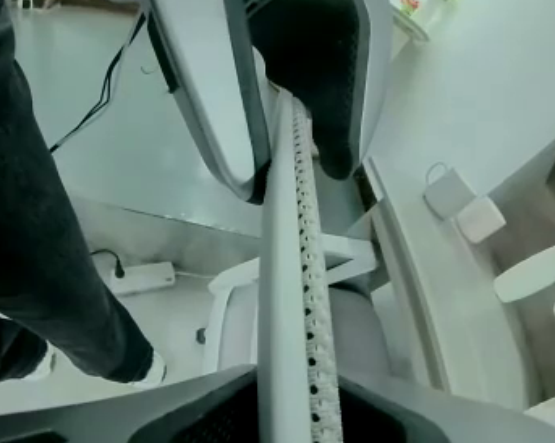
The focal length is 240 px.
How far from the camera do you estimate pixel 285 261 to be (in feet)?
0.247

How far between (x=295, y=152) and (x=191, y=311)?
0.869m

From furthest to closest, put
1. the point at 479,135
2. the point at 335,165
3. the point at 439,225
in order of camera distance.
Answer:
the point at 479,135, the point at 439,225, the point at 335,165

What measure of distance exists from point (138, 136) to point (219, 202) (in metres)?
0.447

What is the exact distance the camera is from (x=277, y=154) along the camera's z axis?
99 mm

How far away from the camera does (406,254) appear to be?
1.148 feet

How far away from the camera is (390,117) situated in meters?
1.131

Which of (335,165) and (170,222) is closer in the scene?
(335,165)

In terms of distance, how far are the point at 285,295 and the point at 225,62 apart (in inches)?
2.98

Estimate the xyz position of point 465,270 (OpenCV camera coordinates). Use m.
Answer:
(0.374, 0.091, 0.399)

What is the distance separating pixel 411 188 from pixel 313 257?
51.3 centimetres

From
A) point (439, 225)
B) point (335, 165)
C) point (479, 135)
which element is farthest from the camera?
point (479, 135)

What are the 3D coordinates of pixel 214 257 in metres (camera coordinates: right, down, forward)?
(-0.236, 0.133, 0.889)

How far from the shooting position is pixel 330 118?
119 millimetres

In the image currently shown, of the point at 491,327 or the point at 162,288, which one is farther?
the point at 162,288

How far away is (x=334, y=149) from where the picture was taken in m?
0.116

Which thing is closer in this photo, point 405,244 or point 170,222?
point 405,244

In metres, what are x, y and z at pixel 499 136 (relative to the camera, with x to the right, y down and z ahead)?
(0.709, -0.300, 0.601)

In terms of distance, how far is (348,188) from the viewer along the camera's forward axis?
121.7 centimetres

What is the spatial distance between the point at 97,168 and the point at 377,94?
3.032 ft

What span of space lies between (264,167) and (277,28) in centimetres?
9.0

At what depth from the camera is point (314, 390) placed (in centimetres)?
7.2

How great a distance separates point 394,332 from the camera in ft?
2.382
